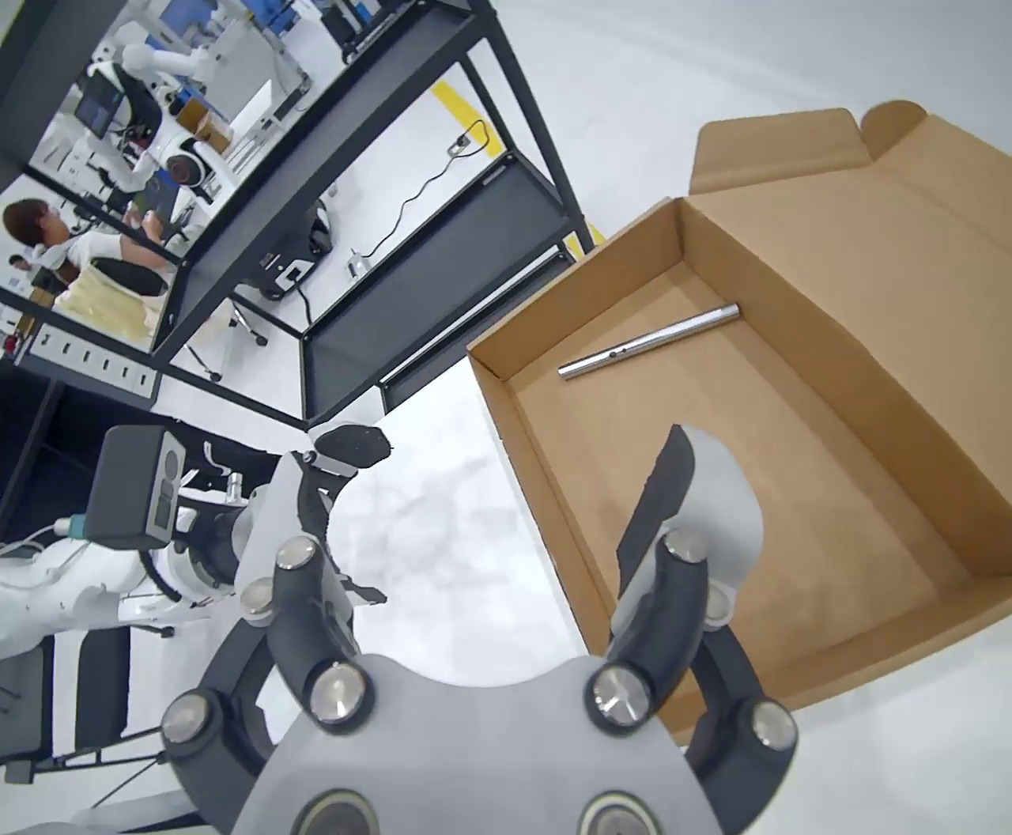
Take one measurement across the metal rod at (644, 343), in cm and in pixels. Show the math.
True size: about 16.1 cm
Endpoints: (559, 375), (738, 309)
Apparent size = sqrt((738 - 559)^2 + (375 - 309)^2) = 191 px
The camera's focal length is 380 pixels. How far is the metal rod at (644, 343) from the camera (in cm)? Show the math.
Distance from the camera = focal length * true size / apparent size = 380 * 16.1 / 191 = 32.0 cm
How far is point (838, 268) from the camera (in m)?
0.232
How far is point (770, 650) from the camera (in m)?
0.226
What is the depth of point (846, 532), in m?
0.227
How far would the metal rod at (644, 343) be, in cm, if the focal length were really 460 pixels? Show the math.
Distance from the camera = focal length * true size / apparent size = 460 * 16.1 / 191 = 38.8 cm
